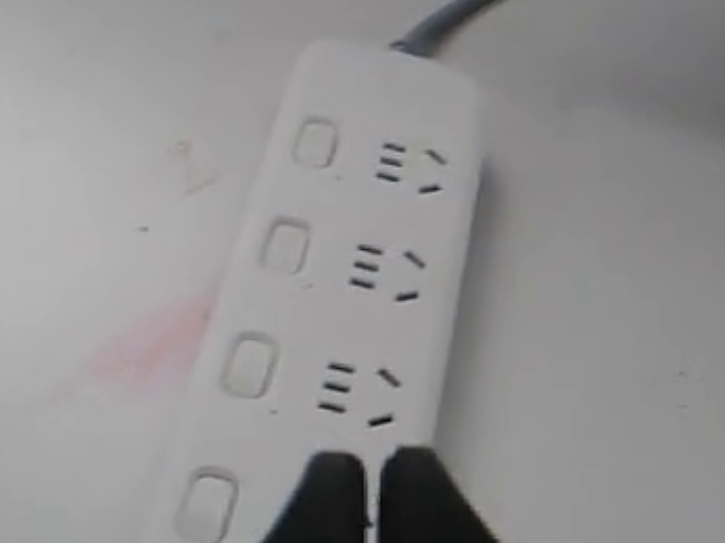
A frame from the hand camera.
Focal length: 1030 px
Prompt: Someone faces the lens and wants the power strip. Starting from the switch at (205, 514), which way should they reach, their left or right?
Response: left

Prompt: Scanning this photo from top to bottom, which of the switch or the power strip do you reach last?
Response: the switch

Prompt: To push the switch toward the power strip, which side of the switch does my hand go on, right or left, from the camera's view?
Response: left

